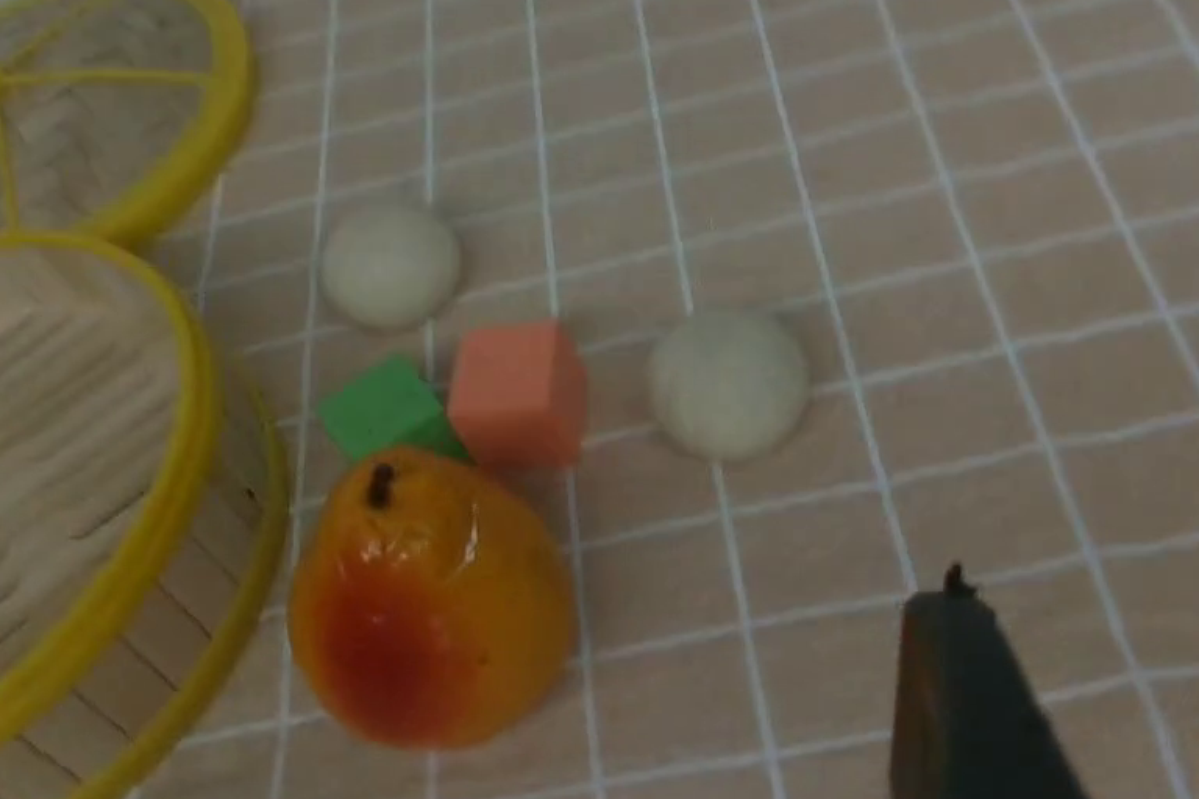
quick one: x, y, z of the glossy orange pear from the camera in m? axes x right, y down, z forward.
(-0.030, 0.061, 0.366)
